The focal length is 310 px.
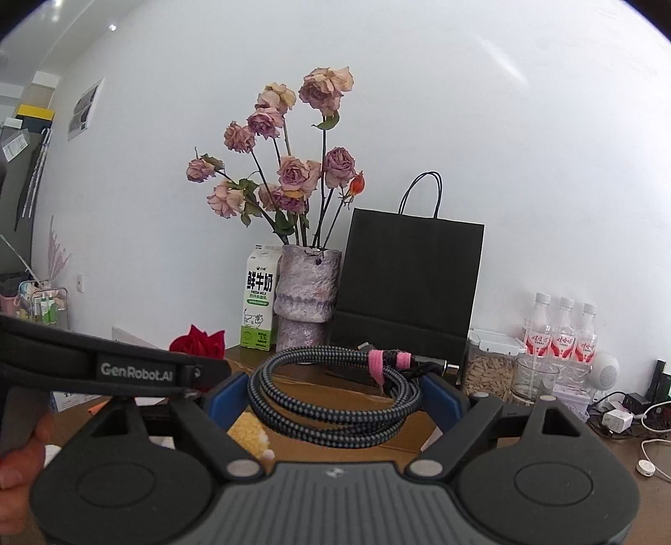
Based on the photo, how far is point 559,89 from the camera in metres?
0.466

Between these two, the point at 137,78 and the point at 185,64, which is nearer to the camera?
the point at 185,64

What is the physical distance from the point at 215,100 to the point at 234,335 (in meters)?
0.740

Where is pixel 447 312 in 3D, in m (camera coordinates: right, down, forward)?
(0.194, 0.017, 0.524)

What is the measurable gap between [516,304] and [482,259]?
0.120 m

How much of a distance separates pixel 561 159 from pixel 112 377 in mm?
786

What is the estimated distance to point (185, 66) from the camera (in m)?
0.821

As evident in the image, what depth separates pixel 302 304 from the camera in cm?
61.0

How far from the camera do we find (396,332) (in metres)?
0.563

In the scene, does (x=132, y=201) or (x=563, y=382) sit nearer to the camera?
(x=563, y=382)

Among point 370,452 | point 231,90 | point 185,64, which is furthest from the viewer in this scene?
point 185,64

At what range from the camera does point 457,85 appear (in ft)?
1.825

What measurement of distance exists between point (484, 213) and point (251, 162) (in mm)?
592

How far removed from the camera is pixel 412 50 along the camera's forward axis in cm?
57.5

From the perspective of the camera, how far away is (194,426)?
7.0 centimetres

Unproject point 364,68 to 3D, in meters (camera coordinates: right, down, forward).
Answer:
(0.069, -0.591, 0.623)

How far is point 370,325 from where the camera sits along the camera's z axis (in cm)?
57.8

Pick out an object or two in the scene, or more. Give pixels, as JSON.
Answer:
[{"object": "pink tie", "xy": [380, 363]}, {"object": "coiled braided cable", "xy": [331, 390]}]
